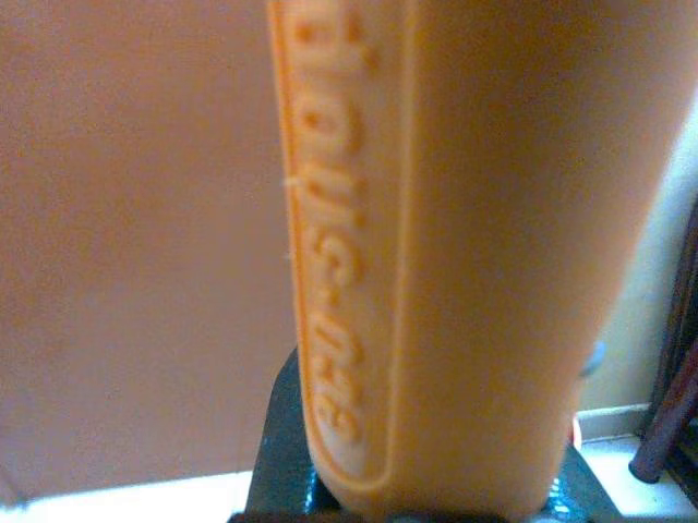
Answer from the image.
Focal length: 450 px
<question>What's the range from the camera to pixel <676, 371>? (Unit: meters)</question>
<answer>0.818 meters</answer>
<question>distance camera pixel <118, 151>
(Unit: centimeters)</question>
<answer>53.6 centimeters</answer>
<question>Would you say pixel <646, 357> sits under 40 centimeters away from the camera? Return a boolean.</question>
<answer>false</answer>
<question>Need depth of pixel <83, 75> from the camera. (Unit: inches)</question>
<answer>19.1 inches</answer>
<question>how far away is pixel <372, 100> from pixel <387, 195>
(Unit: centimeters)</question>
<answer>1.0 centimeters</answer>
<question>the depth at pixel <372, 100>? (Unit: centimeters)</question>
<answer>4.6 centimeters</answer>
